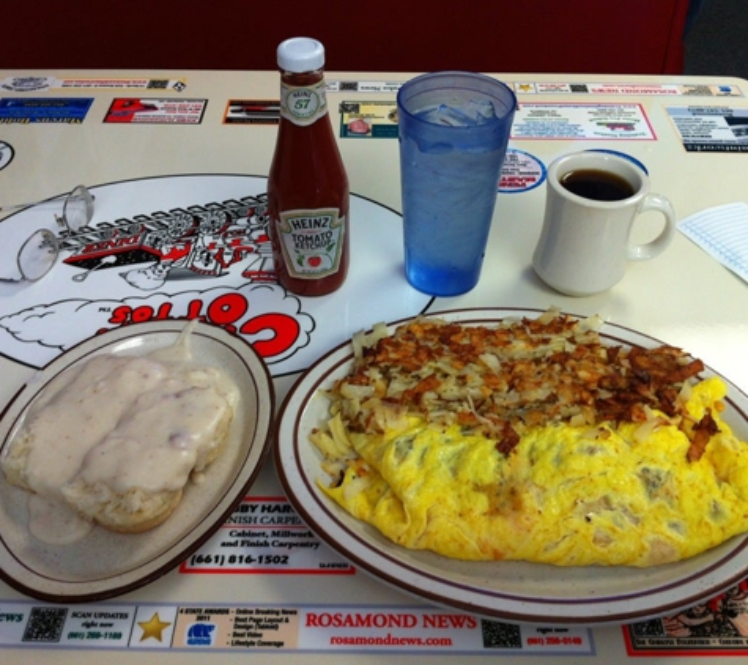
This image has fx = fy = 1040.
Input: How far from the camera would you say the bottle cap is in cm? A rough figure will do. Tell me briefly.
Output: Its depth is about 68 centimetres.
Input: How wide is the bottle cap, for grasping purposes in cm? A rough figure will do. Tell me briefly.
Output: Looks like 3 centimetres.
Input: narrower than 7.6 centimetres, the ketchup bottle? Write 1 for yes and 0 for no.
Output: 1
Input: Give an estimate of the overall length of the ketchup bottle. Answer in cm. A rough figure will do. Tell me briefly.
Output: About 19 centimetres, I think.
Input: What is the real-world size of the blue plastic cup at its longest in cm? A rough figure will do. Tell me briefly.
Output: Approximately 17 centimetres.
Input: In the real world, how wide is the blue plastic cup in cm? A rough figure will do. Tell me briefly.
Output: I'd put it at 7 centimetres.
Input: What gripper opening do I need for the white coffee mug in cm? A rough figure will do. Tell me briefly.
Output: It's about 9 centimetres across.
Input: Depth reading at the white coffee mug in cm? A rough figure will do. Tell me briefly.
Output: Roughly 76 centimetres from the viewpoint.
